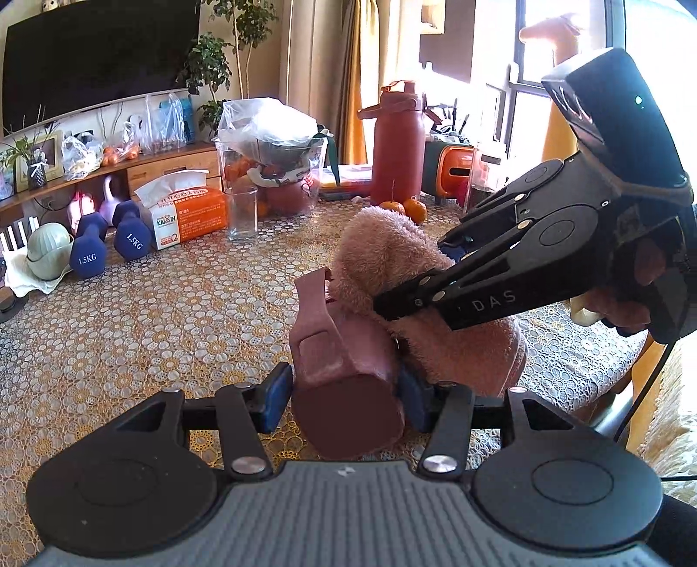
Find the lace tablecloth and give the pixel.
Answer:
(153, 332)

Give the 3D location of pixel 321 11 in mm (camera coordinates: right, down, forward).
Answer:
(-126, -1525, 1298)

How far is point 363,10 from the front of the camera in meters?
1.229

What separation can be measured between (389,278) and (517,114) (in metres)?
3.192

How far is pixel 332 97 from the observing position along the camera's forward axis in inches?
62.08

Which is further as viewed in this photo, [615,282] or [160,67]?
[160,67]

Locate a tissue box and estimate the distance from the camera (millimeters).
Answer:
(187, 214), 466 millimeters

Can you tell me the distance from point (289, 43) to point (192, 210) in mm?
1567

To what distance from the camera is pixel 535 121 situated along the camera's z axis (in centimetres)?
229.9

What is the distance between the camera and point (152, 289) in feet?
1.206

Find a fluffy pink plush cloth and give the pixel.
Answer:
[392, 257]

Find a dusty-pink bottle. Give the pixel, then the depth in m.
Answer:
(344, 380), 0.135 m

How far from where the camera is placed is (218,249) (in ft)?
1.544

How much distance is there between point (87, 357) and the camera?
0.840ft

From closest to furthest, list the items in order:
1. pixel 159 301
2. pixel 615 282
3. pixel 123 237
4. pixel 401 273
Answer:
pixel 615 282, pixel 401 273, pixel 159 301, pixel 123 237

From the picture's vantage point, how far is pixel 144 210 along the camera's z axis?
441mm

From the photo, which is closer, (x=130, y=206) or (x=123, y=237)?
(x=123, y=237)

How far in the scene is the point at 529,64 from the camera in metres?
2.111

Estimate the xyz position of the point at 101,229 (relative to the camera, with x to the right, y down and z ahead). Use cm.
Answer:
(-43.1, -10.9, 45.3)

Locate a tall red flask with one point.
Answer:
(399,144)

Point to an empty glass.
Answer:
[243,214]

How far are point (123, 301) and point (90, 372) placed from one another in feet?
0.408
